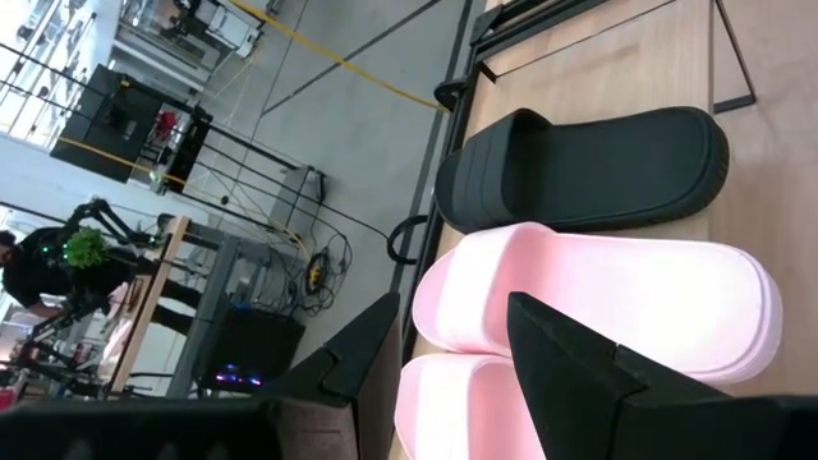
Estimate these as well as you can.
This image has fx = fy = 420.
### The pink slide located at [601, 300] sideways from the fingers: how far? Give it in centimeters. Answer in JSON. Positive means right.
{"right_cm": 10}

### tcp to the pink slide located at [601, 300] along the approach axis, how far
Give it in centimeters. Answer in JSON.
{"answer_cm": 13}

